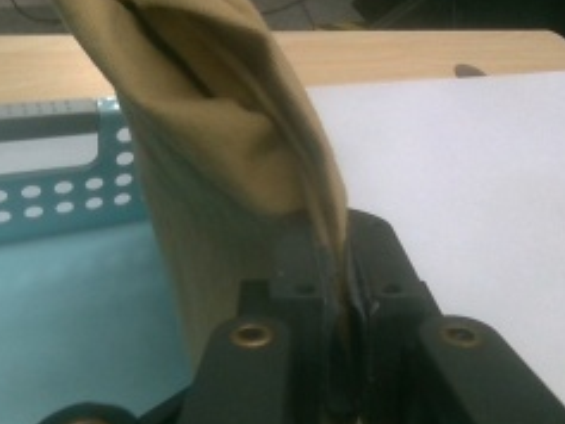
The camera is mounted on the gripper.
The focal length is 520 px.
Prompt: Give a pixel on the cloth, and its distance along the optical axis in millimetres. Write "none" for anything that's not in the picture.
Response: (x=213, y=115), 106 mm

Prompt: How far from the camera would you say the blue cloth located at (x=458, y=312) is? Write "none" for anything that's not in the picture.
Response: none

